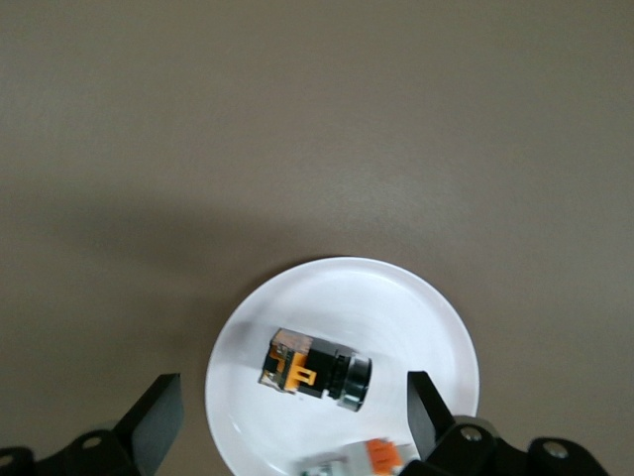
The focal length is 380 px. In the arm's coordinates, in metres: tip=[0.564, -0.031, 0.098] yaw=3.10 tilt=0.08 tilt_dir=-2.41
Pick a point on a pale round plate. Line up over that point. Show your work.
Pale round plate: pixel (396, 308)
Where the gripper would land: (294, 317)
Offset right in the picture ≈ 0.072 m
Offset up in the picture ≈ 0.005 m
Picture right, in the arm's axes = (cos(yaw), sin(yaw)) = (cos(3.10), sin(3.10)) = (-0.999, 0.042)
Picture up, in the arm's axes = (-sin(yaw), cos(yaw)) = (-0.042, -0.999)
Move = offset right × picture right + offset up × picture up = 0.072 × (-0.999, 0.042) + 0.005 × (-0.042, -0.999) = (-0.072, -0.002) m
New position = tip + move = (0.564, -0.031) + (-0.072, -0.002) = (0.492, -0.033) m
Distance to move = √((-0.072)² + (-0.002)²) = 0.072 m
Lined up already (within 0.02 m)? 0.072 ≥ 0.02, so no
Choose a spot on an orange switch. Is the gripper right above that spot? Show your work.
Orange switch: pixel (314, 370)
Where the gripper would land: (294, 317)
Offset right in the picture ≈ 0.012 m
Offset up in the picture ≈ -0.025 m
Picture right, in the arm's axes = (cos(yaw), sin(yaw)) = (cos(3.10), sin(3.10)) = (-0.999, 0.042)
Picture up, in the arm's axes = (-sin(yaw), cos(yaw)) = (-0.042, -0.999)
Move = offset right × picture right + offset up × picture up = 0.012 × (-0.999, 0.042) + (-0.025) × (-0.042, -0.999) = (-0.011, 0.025) m
New position = tip + move = (0.564, -0.031) + (-0.011, 0.025) = (0.553, -0.006) m
Distance to move = √((-0.011)² + 0.025²) = 0.027 m
Lined up (within 0.02 m)? 0.027 ≥ 0.02, so no
